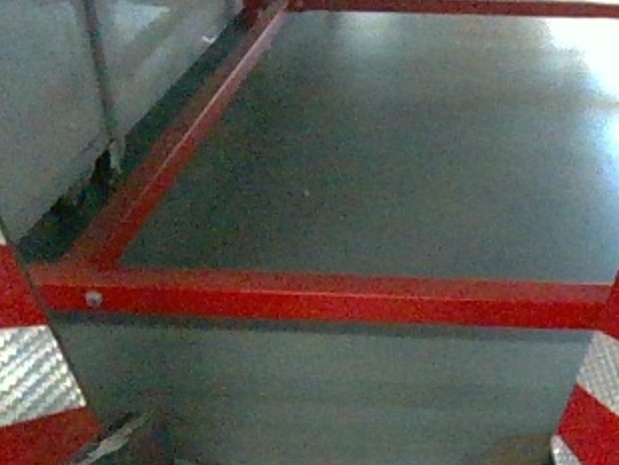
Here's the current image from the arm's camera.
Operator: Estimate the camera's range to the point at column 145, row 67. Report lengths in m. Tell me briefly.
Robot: About 1.47 m.
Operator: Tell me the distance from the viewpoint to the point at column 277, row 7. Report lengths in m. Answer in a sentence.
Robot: It's about 1.94 m away.
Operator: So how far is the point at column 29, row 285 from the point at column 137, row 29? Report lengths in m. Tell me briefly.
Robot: Around 0.94 m, point to point.
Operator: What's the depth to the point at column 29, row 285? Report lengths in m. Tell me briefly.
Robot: About 0.57 m from the camera.
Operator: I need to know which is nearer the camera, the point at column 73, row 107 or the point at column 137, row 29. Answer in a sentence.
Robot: That would be the point at column 73, row 107.
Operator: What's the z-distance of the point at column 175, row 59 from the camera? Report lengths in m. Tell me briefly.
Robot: Close to 1.62 m.
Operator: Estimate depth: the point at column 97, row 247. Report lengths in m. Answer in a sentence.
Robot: The point at column 97, row 247 sits about 1.00 m away.
